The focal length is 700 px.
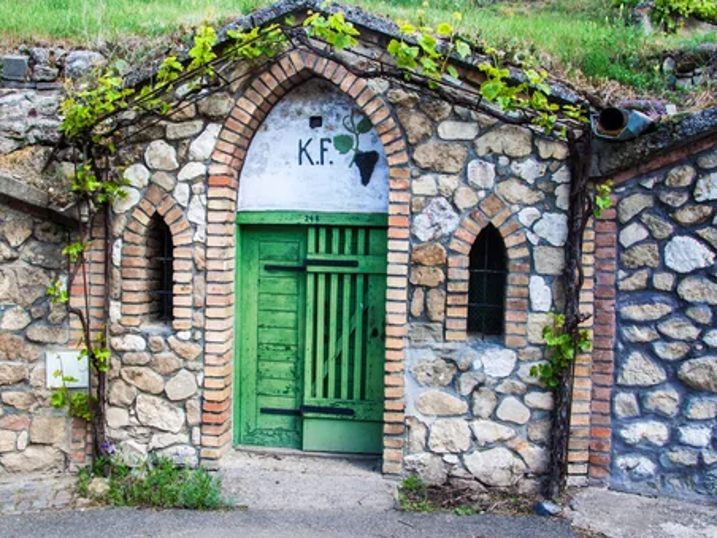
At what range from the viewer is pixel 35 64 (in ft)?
21.9

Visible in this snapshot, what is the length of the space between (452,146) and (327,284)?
65.7 inches

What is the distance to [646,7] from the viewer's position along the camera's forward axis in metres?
11.5

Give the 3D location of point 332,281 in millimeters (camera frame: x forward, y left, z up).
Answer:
(6341, 238, -113)

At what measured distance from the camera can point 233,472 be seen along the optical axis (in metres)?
6.11

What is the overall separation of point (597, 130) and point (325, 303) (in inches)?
106

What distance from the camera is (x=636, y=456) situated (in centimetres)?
585

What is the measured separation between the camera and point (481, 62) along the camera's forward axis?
18.4 ft

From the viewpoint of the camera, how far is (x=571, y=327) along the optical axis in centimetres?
565

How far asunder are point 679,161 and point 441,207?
186cm

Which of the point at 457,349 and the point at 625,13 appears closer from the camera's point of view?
the point at 457,349

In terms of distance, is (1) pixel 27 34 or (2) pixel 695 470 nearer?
(2) pixel 695 470

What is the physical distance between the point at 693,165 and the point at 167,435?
486 cm

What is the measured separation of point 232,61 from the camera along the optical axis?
5843 mm

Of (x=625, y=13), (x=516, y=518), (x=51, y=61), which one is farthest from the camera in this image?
(x=625, y=13)

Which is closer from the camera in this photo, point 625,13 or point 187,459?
point 187,459

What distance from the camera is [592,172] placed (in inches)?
223

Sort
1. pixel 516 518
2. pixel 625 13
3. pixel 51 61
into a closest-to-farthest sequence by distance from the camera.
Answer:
1. pixel 516 518
2. pixel 51 61
3. pixel 625 13

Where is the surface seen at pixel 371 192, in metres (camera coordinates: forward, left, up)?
(6.24, -0.12, 0.67)

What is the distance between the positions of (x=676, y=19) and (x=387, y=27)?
296 inches

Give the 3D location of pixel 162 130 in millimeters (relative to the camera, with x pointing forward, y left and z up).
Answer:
(5931, 1681, 1184)

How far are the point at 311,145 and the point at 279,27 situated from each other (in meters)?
1.07

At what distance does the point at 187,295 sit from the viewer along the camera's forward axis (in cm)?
600
